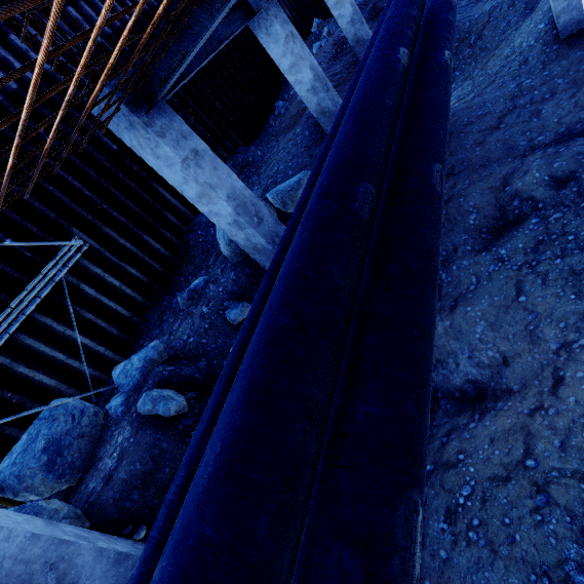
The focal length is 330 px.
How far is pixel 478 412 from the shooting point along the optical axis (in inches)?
148

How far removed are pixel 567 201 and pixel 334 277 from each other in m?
3.83

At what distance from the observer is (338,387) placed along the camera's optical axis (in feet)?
8.26

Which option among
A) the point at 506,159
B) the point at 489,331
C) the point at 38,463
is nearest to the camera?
the point at 489,331

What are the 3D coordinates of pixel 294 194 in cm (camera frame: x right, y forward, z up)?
(4, 735, 222)

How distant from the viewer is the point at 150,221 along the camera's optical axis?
893 centimetres

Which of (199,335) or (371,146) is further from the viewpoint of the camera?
(199,335)

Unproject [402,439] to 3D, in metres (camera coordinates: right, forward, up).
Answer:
(0.69, 2.09, -0.91)

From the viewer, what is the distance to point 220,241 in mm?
7395

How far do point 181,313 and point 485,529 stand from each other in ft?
21.8

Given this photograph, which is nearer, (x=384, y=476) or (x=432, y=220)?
(x=384, y=476)

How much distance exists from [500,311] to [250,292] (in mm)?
4385

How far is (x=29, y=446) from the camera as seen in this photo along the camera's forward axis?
16.7ft

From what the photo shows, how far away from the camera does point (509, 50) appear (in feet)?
24.2

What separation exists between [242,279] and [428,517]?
5029 mm

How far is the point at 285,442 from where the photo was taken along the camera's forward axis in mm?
1838

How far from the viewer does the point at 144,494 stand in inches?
182

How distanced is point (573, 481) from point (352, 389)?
5.73 ft

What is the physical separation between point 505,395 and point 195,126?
11123 mm

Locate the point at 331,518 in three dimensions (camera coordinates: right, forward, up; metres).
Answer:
(0.22, 1.92, -1.28)

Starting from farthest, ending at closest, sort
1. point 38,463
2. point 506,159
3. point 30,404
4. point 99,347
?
point 99,347 → point 30,404 → point 506,159 → point 38,463

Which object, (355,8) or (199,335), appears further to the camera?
(355,8)

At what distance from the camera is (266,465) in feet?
5.77
